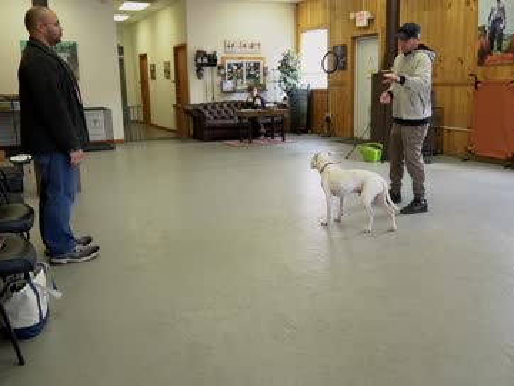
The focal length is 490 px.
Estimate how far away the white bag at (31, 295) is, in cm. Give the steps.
Opposite edges: (12, 280), (38, 333)
True size ≈ 28.5 cm
Size in the image = √((38 − 12)² + (333 − 280)²) = 59 px
Depth = focal length × true size ÷ size in the image = 490 × 28.5 ÷ 59 = 236.7 cm
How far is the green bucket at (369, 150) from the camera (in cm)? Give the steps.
Opposite edges: (359, 150), (382, 150)
True size ≈ 35.3 cm
Size in the image = 382 − 359 = 23 px
Depth = focal length × true size ÷ size in the image = 490 × 35.3 ÷ 23 = 752.0 cm
